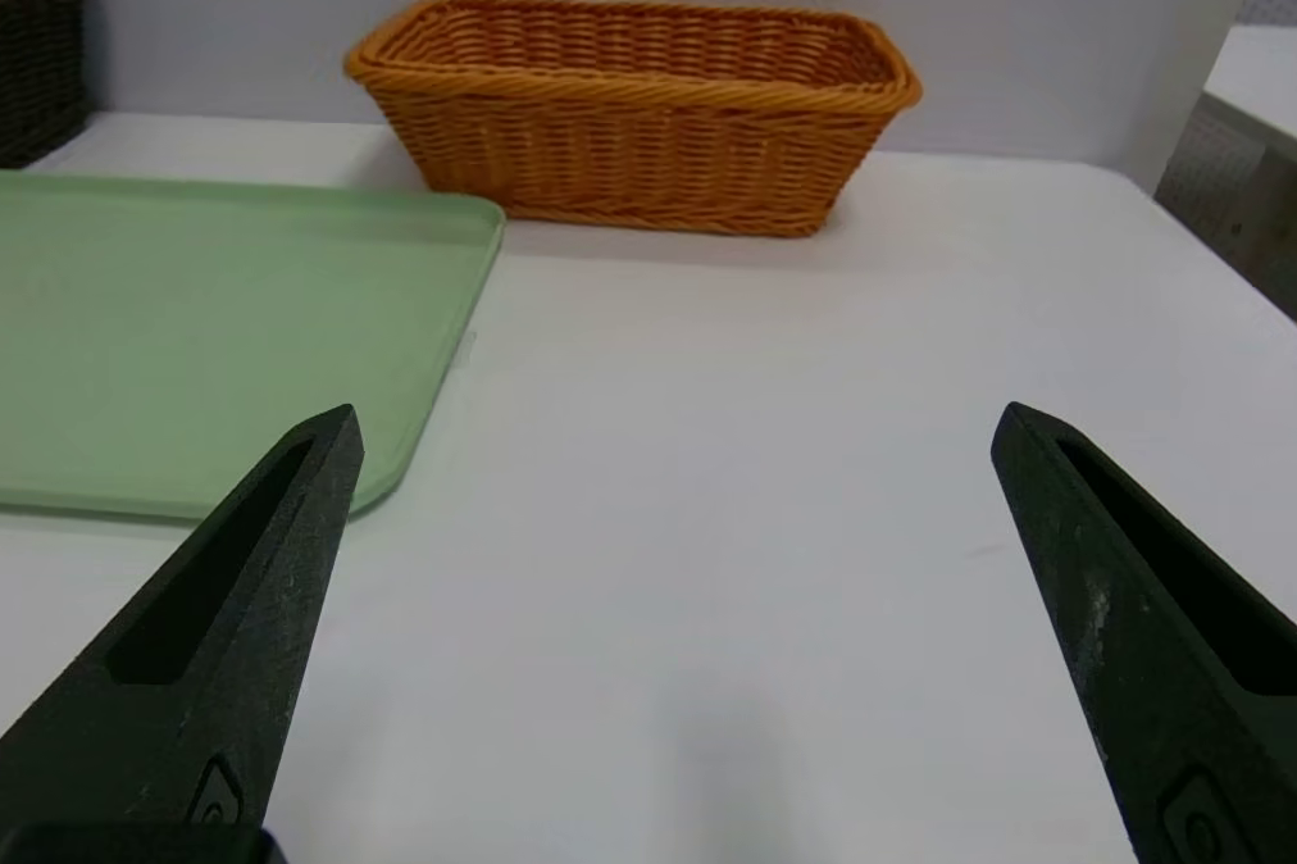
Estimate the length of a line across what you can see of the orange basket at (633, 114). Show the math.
Physical size ≈ 25.3 cm
Edge pixels: (375, 100), (884, 128)
Size in the image = √((884 − 375)² + (128 − 100)²) = 510 px
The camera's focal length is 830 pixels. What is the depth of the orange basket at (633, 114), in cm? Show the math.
Distance from the camera = focal length × physical size / size in the image = 830 × 25.3 / 510 = 41.2 cm
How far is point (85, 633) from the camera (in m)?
0.24
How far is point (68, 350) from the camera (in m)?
0.35
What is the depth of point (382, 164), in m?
0.54
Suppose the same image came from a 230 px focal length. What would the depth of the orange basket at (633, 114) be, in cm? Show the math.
Distance from the camera = focal length × physical size / size in the image = 230 × 25.3 / 510 = 11.4 cm
